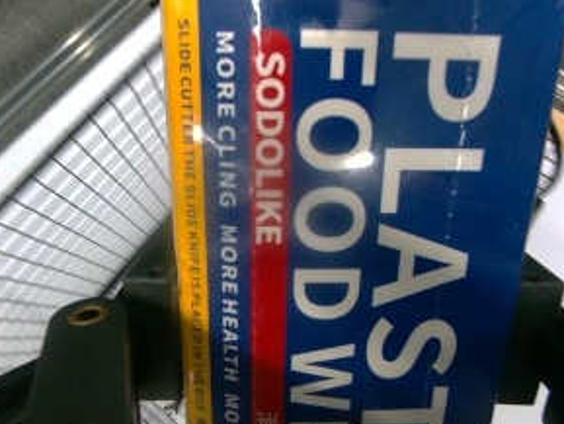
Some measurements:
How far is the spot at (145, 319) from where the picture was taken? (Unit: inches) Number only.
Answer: 2.6
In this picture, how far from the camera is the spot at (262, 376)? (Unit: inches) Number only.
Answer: 2.4
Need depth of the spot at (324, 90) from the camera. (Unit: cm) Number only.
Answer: 5.1
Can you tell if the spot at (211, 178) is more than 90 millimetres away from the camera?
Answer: nope
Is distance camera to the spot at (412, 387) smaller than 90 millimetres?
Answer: yep
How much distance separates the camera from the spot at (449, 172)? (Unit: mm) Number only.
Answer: 53
